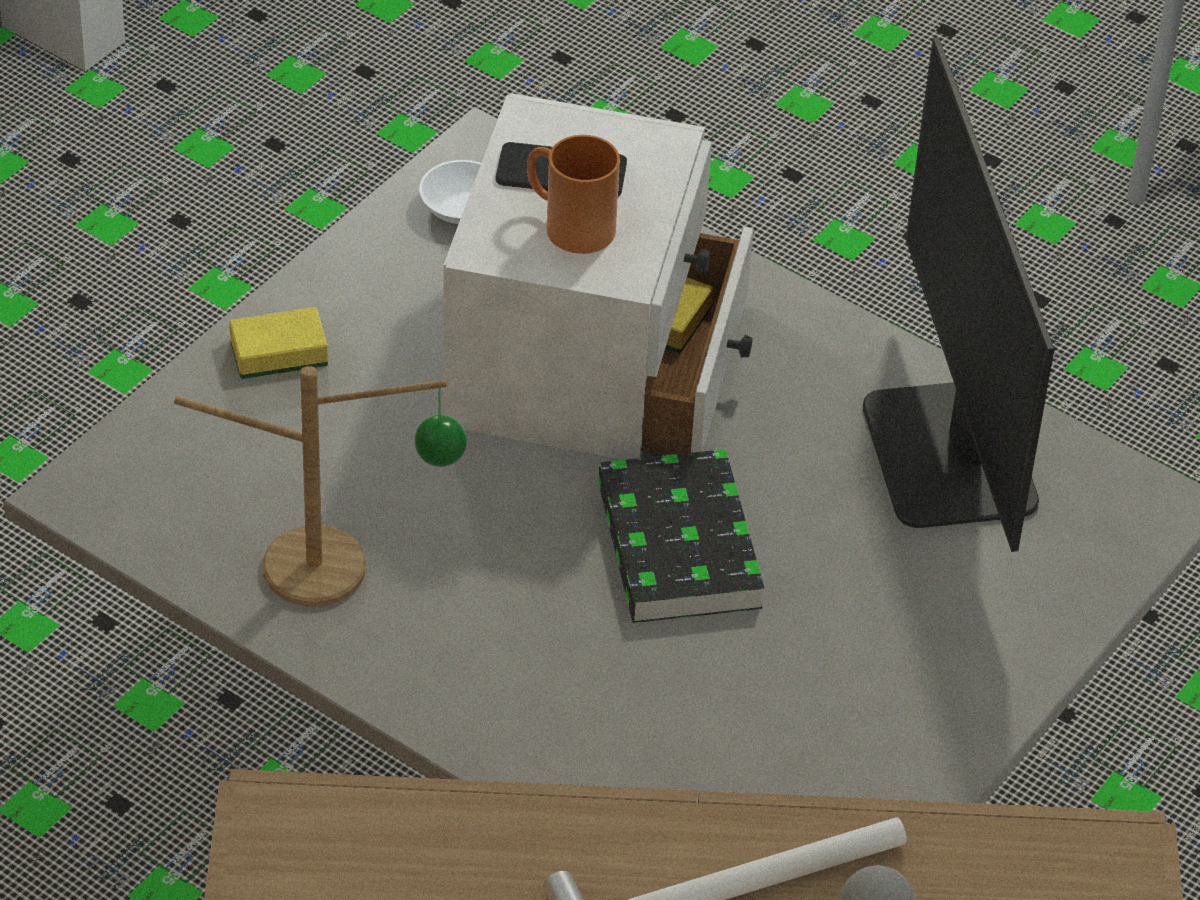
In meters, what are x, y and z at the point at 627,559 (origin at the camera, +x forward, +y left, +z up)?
(4.062, -0.031, -0.123)

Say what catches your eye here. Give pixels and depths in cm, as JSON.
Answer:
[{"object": "ball", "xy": [440, 440], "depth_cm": 386.2}, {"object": "mug", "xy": [579, 192], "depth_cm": 401.6}]

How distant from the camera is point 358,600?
405.1 centimetres

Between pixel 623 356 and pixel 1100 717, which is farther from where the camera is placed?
pixel 1100 717

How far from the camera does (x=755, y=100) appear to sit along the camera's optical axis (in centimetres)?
564.7

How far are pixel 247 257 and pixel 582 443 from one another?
1281 millimetres

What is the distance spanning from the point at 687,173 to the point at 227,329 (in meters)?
0.598

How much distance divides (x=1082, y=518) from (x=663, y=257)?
1.897 ft

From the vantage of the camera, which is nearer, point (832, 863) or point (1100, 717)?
point (832, 863)

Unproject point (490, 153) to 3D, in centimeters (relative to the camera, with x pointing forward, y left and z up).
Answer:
(419.5, 12.7, 34.4)

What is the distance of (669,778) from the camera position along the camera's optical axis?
3.892 meters

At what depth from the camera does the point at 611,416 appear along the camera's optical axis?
13.682 ft

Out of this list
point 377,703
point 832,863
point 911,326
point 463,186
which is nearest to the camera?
point 832,863

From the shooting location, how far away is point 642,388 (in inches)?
162.46

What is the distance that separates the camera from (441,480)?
4.183 metres

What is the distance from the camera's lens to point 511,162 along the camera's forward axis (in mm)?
4173

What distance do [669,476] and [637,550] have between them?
4.80 inches

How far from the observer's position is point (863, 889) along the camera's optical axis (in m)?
3.090
